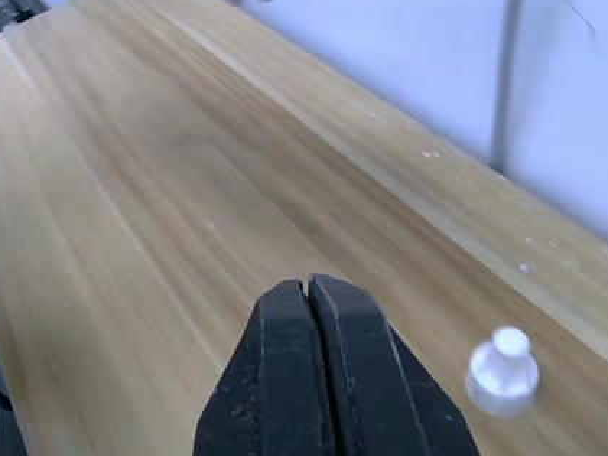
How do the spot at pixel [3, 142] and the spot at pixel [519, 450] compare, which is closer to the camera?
The spot at pixel [519, 450]

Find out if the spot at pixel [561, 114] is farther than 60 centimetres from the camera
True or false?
False

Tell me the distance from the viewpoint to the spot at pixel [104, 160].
40.2 centimetres

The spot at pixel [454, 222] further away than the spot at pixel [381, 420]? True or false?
True

